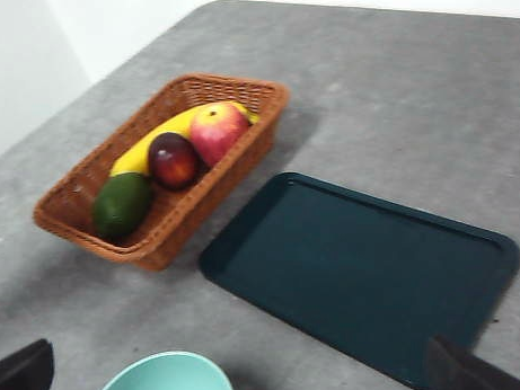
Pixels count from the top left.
1. Moving the red-orange fruit at <219, 133> toward the flat dark tray at <360, 274>: up or down, as seen in the picture?
Down
2. Looking through the camera, how would the dark maroon fruit at <170, 160> have to move, left/right, up/down and forward/back, to end up at the red-orange fruit at <219, 133>? Measure in m.
Right 0.054 metres, up 0.030 metres, back 0.001 metres
3. which way does the flat dark tray at <360, 274> need to move to get to the red-orange fruit at <219, 133>? left or right?
Left
4. To put the banana at the flat dark tray at <360, 274>, which way in the frame must it move? Answer with up or down.
Down
